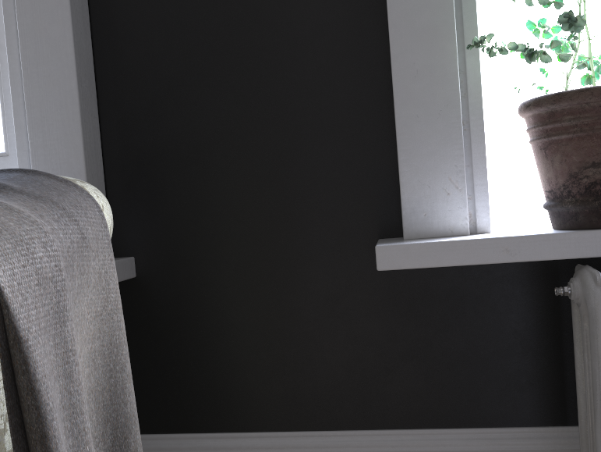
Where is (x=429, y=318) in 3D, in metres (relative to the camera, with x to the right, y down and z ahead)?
(0.39, 0.28, 2.09)

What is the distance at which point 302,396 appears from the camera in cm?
215

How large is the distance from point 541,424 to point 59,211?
1587mm

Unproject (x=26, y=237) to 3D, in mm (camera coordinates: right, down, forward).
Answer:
(-377, 16, 932)

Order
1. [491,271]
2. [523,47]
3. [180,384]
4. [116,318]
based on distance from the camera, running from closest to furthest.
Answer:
1. [116,318]
2. [523,47]
3. [491,271]
4. [180,384]

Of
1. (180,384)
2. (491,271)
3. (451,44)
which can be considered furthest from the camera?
(180,384)

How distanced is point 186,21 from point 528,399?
154 centimetres

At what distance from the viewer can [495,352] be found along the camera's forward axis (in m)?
2.07

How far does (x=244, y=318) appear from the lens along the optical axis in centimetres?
217

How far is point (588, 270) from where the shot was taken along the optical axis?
5.68 feet

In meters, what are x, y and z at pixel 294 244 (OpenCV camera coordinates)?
(-0.02, 0.06, 2.14)

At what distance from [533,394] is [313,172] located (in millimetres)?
923

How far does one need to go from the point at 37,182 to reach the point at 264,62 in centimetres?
113

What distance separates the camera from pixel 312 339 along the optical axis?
2141 mm

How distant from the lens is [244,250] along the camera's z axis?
2161 millimetres

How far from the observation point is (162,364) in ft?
7.26

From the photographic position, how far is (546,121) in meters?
1.78

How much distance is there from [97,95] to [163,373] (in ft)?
3.02

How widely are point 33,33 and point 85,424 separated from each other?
4.89 feet

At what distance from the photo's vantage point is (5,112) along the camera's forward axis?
7.20 ft

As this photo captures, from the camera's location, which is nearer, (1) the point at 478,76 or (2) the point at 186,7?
(1) the point at 478,76

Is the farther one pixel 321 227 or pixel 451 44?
pixel 321 227

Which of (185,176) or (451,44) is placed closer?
(451,44)
